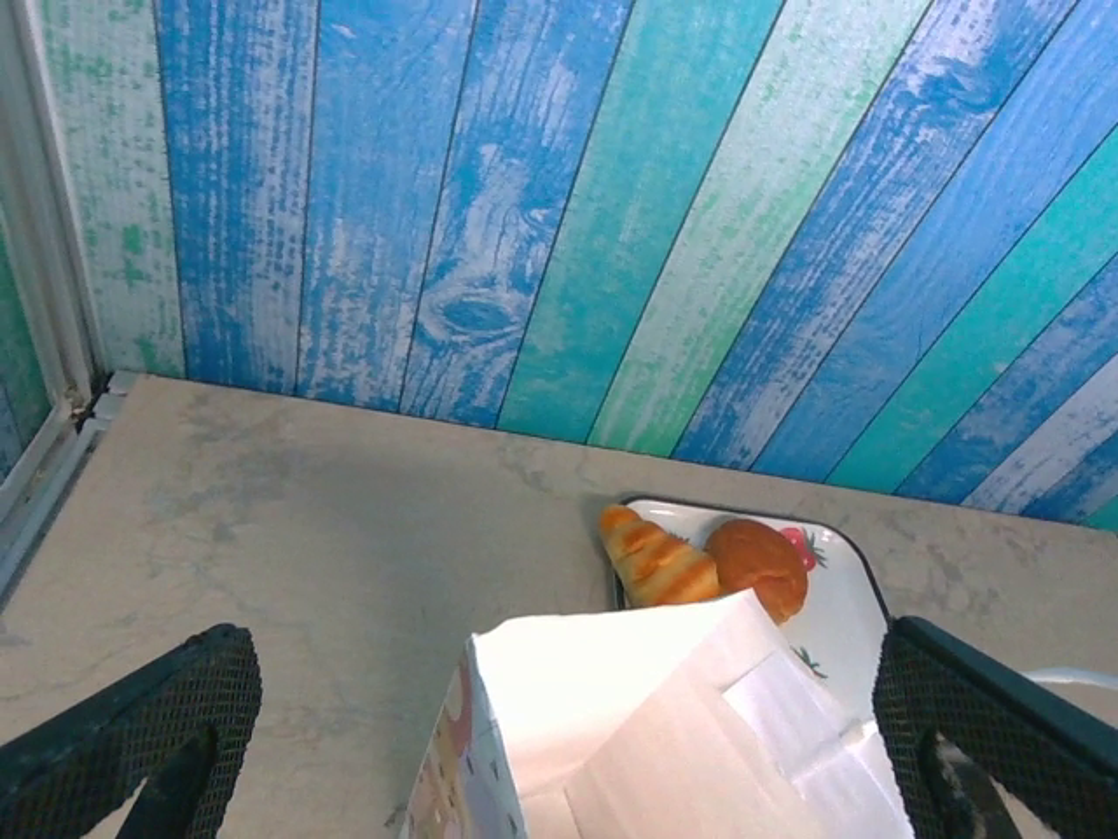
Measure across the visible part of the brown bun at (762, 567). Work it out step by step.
Physical size ≈ 9.0 cm
Opposite edges: (711, 536), (805, 594)
Apparent size = sqrt((805 - 711)^2 + (594 - 536)^2) = 110 px
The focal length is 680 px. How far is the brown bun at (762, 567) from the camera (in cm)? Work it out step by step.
Distance = focal length * physical size / apparent size = 680 * 9.0 / 110 = 55.6 cm
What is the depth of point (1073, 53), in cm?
47.1
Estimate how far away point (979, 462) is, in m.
0.767
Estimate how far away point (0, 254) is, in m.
0.470
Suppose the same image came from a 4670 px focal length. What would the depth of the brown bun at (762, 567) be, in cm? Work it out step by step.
Distance = focal length * physical size / apparent size = 4670 * 9.0 / 110 = 382.1 cm
